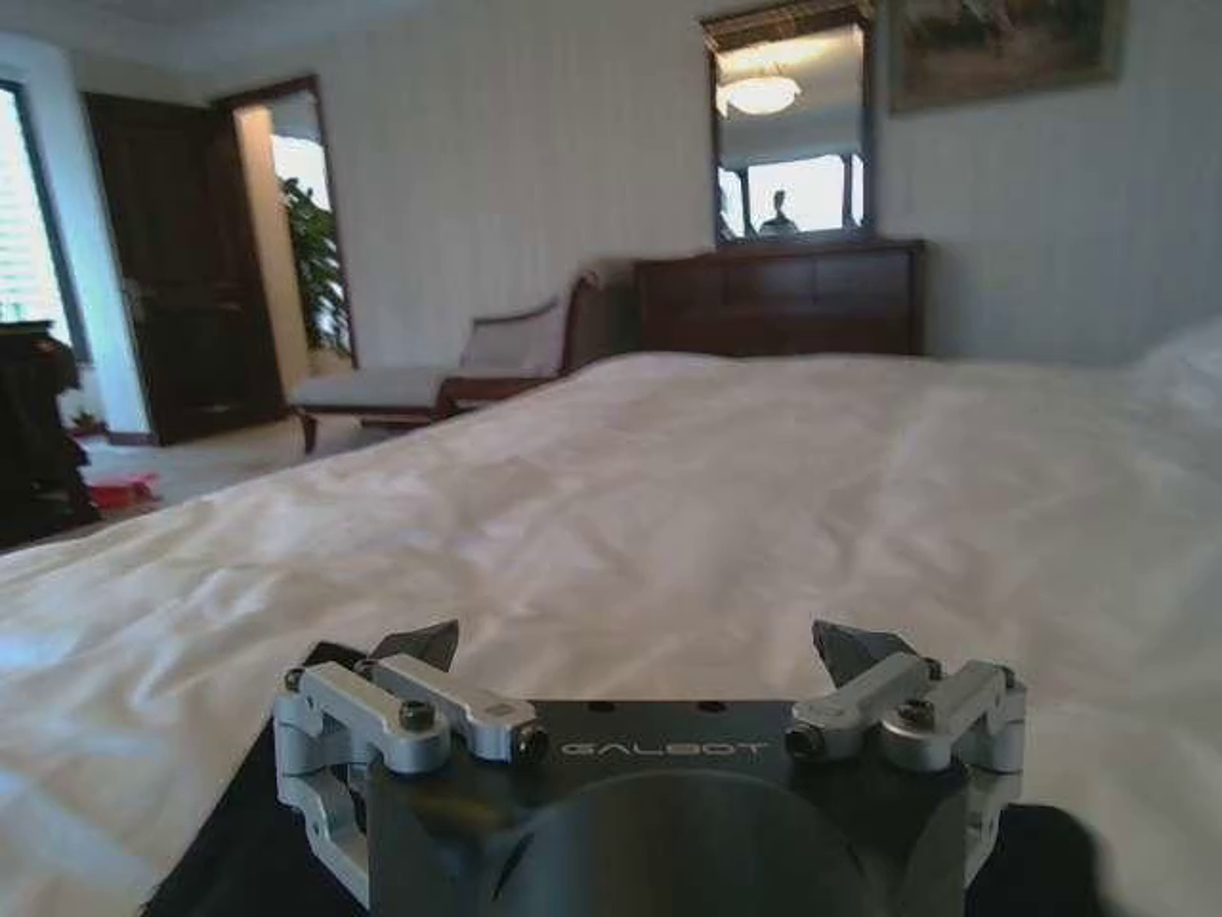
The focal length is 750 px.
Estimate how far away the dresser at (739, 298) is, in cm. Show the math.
Actual size ≈ 112.6 cm
Edge pixels: (638, 300), (921, 296)
Size in pixels = √((921 − 638)² + (300 − 296)²) = 283 px
Depth = focal length × actual size / size in pixels = 750 × 112.6 / 283 = 298.4 cm
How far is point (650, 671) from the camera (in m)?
0.392
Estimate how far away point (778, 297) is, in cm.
297.2
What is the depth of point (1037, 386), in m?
1.006
